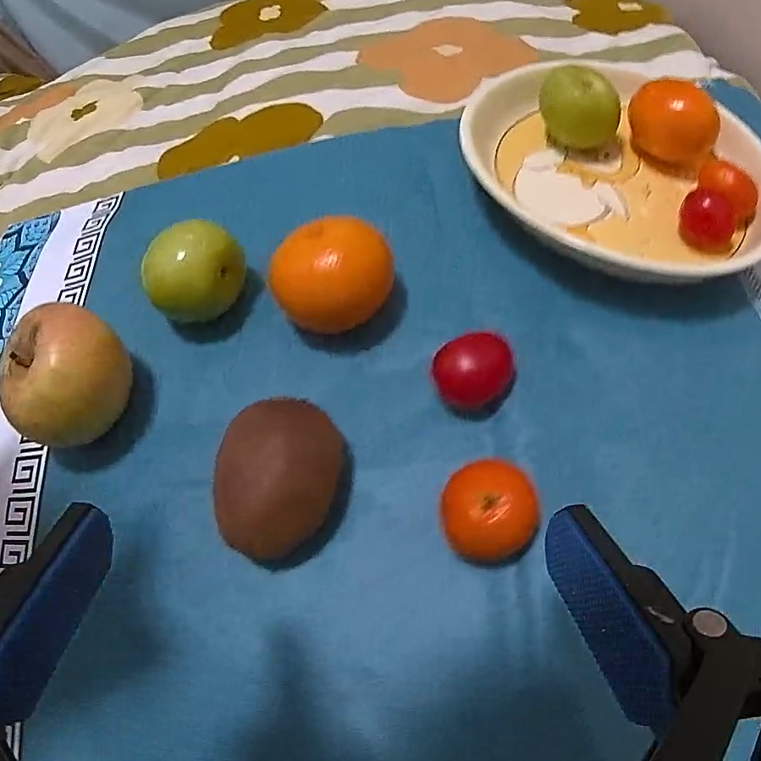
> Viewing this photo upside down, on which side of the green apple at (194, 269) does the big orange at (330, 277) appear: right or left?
left
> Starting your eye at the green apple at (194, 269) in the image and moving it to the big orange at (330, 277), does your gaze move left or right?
right
